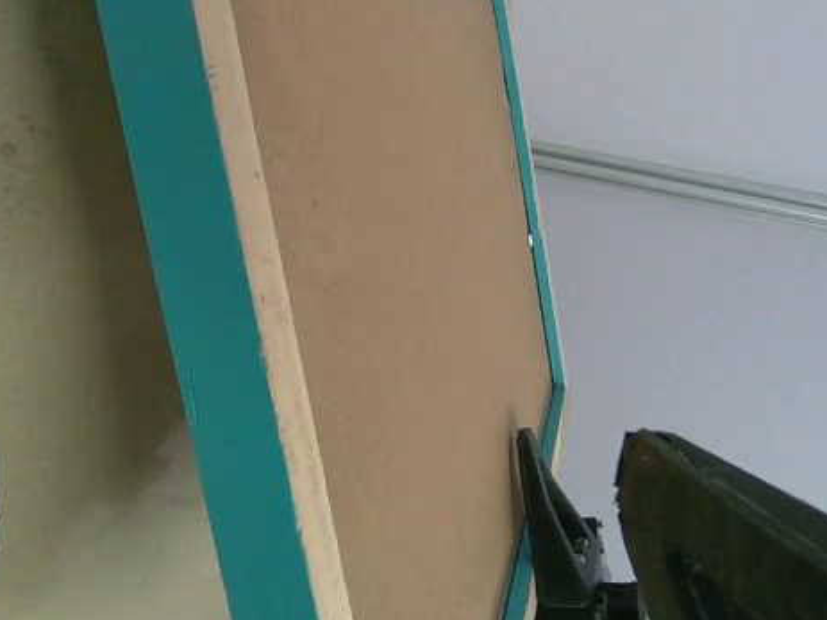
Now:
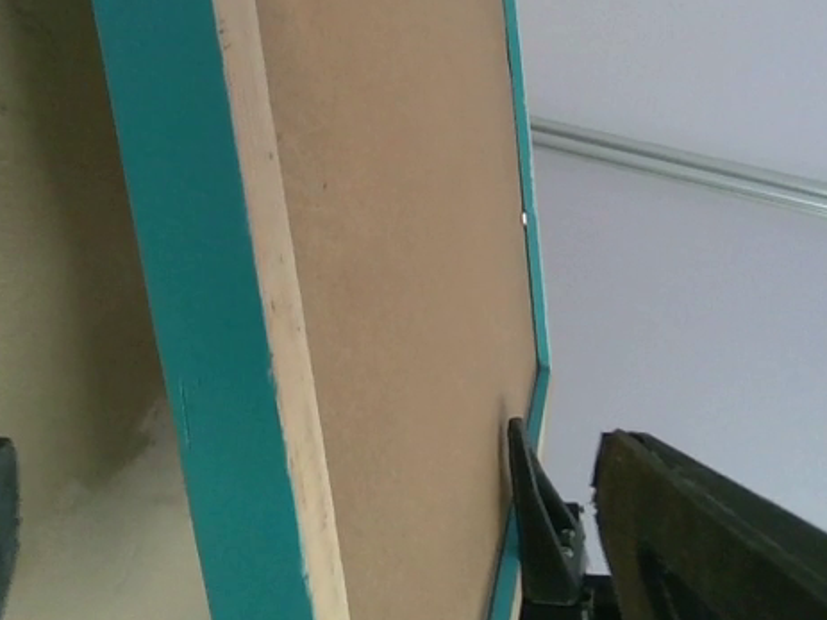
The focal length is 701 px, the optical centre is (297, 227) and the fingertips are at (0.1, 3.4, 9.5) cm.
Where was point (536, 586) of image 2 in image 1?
[550, 591]
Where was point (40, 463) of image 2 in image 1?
[70, 450]
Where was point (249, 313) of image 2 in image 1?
[241, 303]
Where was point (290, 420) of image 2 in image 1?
[280, 395]
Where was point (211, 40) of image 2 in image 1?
[202, 81]
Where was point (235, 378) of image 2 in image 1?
[231, 359]
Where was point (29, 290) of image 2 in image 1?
[54, 290]
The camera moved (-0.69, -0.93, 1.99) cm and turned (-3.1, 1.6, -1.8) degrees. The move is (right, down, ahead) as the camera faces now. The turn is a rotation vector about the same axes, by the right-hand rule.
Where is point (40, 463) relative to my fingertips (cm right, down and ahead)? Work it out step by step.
Match in image 1: (70, 450)
Lens distortion: small
Corrected for the turn = (70, 450) rotated by (3.1, -1.6, 1.8) degrees = (46, 403)
Disparity in y = 403 - 463 = -60 px
Pixels from centre = 403 - 227 = 176 px
Depth = (focal length * move down - pixels from centre * move ahead) / disparity = (701 * (-0.93) - 176 * 1.99) / (-60) = (-651.93 - 350.24) / (-60) = -1002.17 / (-60) = 16.7 cm
Right of the camera = (x - centre x) * depth / focal length = (40 - 297) * 16.7 / 701 = -6.1 cm
Down from the camera = (y - centre y) * depth / focal length = (463 - 227) * 16.7 / 701 = 5.6 cm
Offset = (right, down, depth) - fingertips = (-6.1, 5.6, 16.7) - (0.1, 3.4, 9.5) = (-6.2, 2.2, 7.2) cm
Between the fingers? no
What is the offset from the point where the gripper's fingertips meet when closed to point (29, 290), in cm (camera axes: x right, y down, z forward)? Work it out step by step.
Match in image 1: (54, 290)
Lens distortion: small
Corrected for the turn = (54, 290) rotated by (3.1, -1.6, 1.8) degrees = (31, 244)
Disparity in y = 244 - 290 = -46 px
Pixels from centre = 244 - 227 = 17 px
Depth = (focal length * move down - pixels from centre * move ahead) / disparity = (701 * (-0.93) - 17 * 1.99) / (-46) = (-651.93 - 33.83) / (-46) = -685.76 / (-46) = 14.9 cm
Right of the camera = (x - centre x) * depth / focal length = (29 - 297) * 14.9 / 701 = -5.7 cm
Down from the camera = (y - centre y) * depth / focal length = (290 - 227) * 14.9 / 701 = 1.3 cm
Offset = (right, down, depth) - fingertips = (-5.7, 1.3, 14.9) - (0.1, 3.4, 9.5) = (-5.8, -2.1, 5.4) cm
Between the fingers? no
